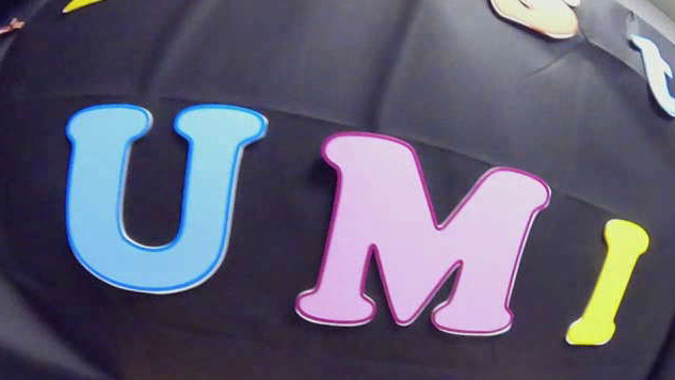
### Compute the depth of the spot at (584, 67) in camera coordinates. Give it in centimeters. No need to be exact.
In camera coordinates, the spot at (584, 67) has a depth of 43 centimeters.

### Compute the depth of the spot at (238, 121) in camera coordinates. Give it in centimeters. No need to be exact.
The depth of the spot at (238, 121) is 43 centimeters.

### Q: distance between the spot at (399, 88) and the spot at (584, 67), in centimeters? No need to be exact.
The direct distance between the spot at (399, 88) and the spot at (584, 67) works out to 33 centimeters.

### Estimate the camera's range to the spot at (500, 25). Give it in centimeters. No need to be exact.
The camera is separated from the spot at (500, 25) by 43 centimeters.

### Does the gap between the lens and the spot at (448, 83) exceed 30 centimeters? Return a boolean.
true

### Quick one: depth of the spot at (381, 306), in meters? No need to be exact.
The z-distance from the camera to the spot at (381, 306) is 0.44 meters.

